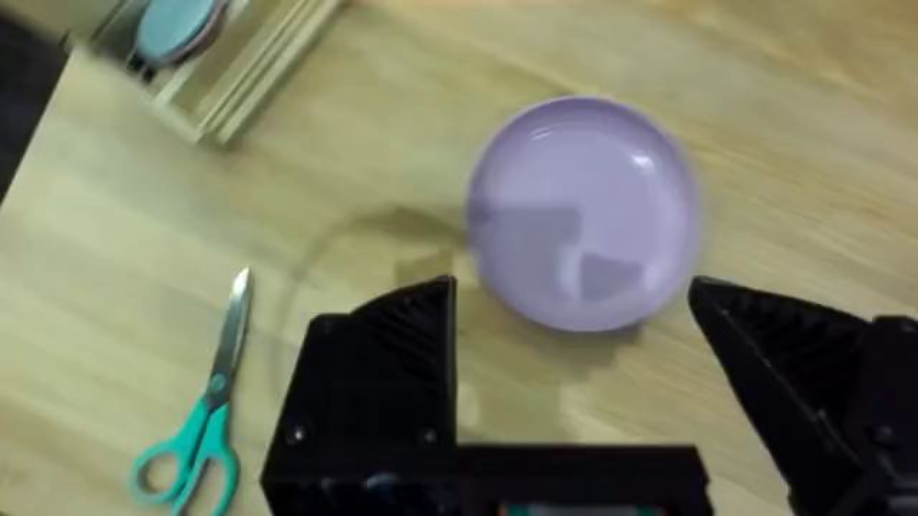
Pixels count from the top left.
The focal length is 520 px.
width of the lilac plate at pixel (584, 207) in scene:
7 inches.
